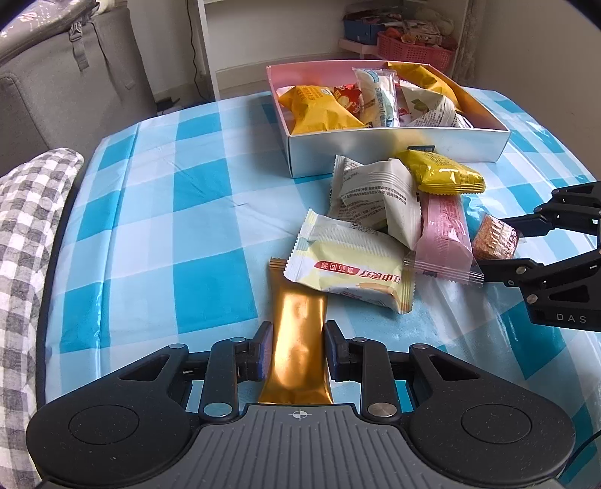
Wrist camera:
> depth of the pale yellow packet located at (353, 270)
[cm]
The pale yellow packet located at (353, 270) sits about 18.0 cm away.
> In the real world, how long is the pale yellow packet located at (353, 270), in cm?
Approximately 8.5 cm.
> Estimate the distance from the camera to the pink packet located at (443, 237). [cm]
17.0 cm.
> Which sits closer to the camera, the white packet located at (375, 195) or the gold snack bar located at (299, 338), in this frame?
I'd say the gold snack bar.
